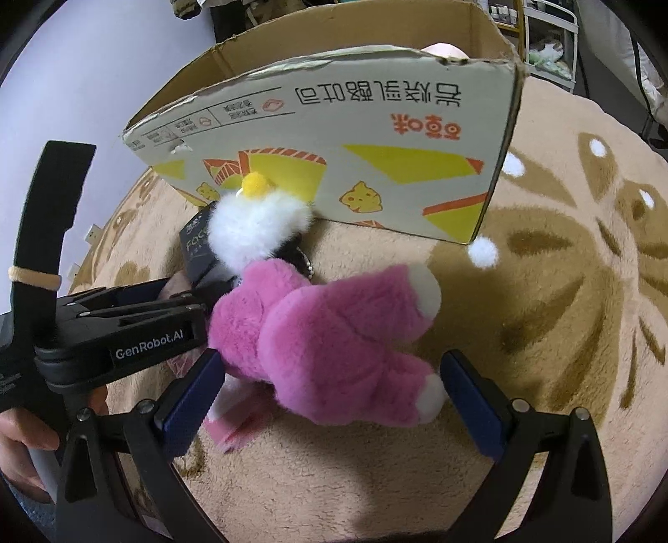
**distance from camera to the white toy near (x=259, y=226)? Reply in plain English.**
Seen from the camera, the white toy near (x=259, y=226) lies at a depth of 12.7 centimeters.

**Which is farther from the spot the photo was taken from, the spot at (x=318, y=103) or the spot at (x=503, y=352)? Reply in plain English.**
As for the spot at (x=318, y=103) and the spot at (x=503, y=352), the farther away is the spot at (x=503, y=352).

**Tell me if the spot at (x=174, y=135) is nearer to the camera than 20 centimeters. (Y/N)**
Y.

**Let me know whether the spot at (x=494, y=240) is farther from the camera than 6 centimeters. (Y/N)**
Y.

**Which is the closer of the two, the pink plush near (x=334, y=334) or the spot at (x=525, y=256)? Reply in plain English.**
Of the spot at (x=525, y=256) and the pink plush near (x=334, y=334), the one nearer the lens is the pink plush near (x=334, y=334).

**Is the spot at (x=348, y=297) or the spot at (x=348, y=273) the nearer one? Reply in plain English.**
Looking at the spot at (x=348, y=297) and the spot at (x=348, y=273), what sits nearer the lens is the spot at (x=348, y=297).

